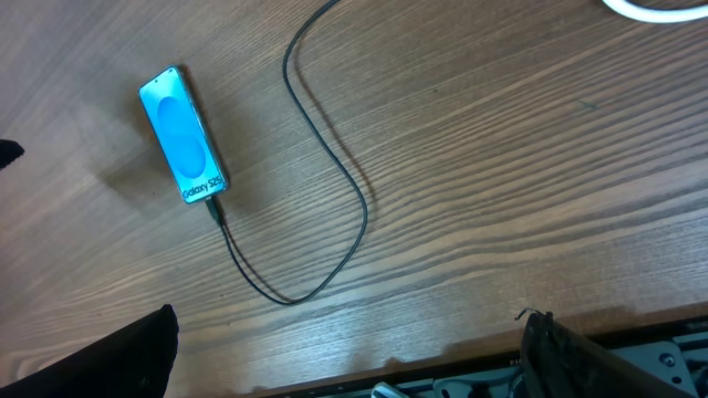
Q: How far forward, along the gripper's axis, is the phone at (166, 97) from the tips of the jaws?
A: I'd say 33.6 cm.
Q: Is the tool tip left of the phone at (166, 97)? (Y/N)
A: N
